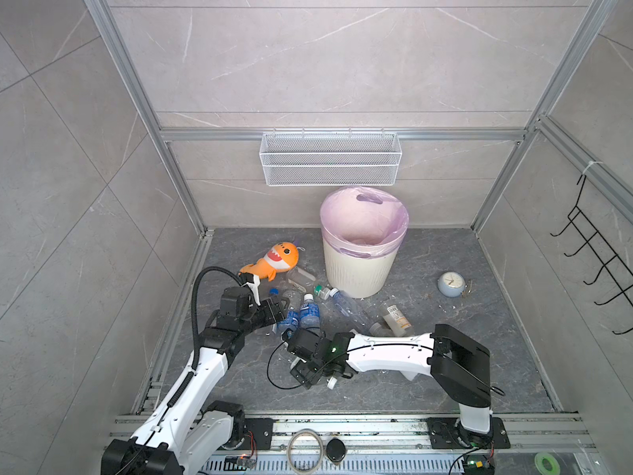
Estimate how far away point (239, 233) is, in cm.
121.3
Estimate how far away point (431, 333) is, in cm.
50.8
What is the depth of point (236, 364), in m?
0.873
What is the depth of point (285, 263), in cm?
101.6
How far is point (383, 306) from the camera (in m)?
0.948
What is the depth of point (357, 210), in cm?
97.3
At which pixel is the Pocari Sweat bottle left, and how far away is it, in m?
(291, 322), 0.892 m
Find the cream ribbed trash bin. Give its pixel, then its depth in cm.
(348, 275), 90.4 cm
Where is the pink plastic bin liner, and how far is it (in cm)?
(365, 222), 101.7 cm
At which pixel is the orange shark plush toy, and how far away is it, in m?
(281, 257), 1.017 m
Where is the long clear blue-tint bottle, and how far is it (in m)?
(345, 303), 0.945 m
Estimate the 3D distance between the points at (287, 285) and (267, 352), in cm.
24.6
